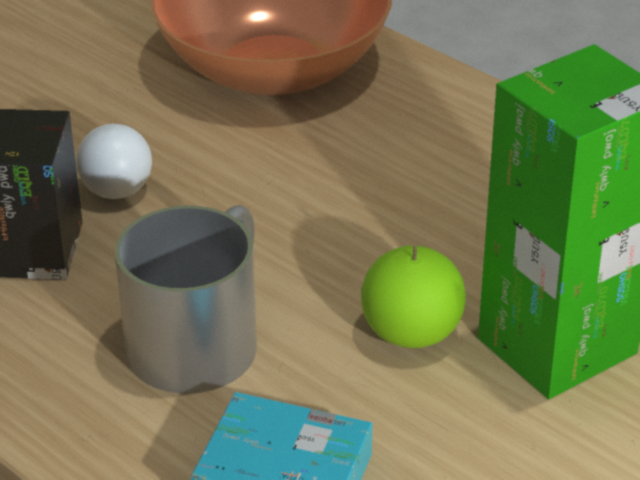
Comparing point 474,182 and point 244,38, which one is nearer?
point 474,182

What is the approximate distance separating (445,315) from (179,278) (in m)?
0.174

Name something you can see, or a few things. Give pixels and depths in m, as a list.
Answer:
- ball (114, 161): 1.137 m
- box (564, 221): 0.928 m

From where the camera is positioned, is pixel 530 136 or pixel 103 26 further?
pixel 103 26

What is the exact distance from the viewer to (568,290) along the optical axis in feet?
3.150

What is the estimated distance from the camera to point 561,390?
1.012m

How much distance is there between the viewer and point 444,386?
1.020m

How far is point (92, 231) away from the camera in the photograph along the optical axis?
1144 mm

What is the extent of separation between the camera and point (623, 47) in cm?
299.4

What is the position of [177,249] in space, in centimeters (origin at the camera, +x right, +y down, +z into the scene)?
(-9.0, 0.6, 104.8)

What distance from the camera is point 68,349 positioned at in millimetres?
1049

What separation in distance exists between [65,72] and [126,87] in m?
0.055

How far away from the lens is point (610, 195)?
935mm

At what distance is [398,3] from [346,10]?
1.818 meters

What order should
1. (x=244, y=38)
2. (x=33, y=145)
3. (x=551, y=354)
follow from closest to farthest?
(x=551, y=354)
(x=33, y=145)
(x=244, y=38)

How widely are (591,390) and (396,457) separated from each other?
0.134 m

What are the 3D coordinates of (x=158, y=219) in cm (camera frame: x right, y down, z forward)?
(-10.0, -1.3, 102.8)

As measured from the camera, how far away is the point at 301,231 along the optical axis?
114.3 cm
